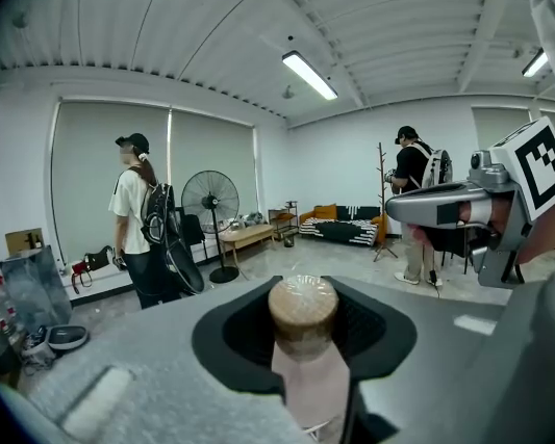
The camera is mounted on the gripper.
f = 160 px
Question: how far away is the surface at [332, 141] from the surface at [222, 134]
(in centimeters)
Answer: about 229 cm

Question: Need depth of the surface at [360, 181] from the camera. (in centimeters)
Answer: about 286 cm

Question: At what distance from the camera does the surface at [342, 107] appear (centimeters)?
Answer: about 253 cm

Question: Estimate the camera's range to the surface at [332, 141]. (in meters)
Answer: about 3.01 m

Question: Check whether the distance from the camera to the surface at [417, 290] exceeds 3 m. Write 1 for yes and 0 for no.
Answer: 0

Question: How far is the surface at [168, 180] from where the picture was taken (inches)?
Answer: about 83 in

